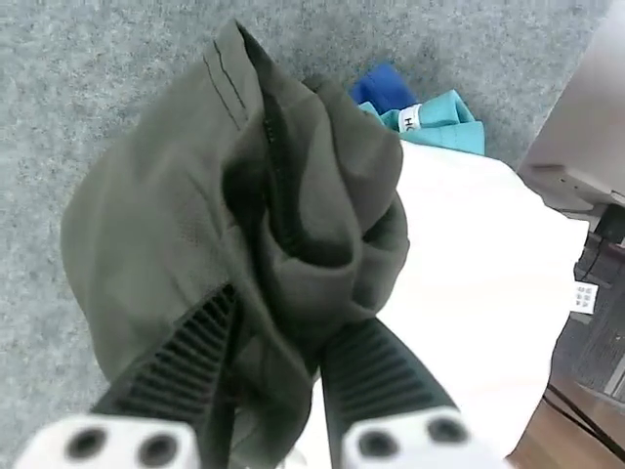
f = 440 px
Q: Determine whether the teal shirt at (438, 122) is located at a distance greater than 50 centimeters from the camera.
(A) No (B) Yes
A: (A) No
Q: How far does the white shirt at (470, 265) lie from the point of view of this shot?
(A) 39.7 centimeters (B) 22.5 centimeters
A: (B) 22.5 centimeters
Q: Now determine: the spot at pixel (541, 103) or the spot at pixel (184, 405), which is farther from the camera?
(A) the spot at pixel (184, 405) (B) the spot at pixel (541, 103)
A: (B) the spot at pixel (541, 103)
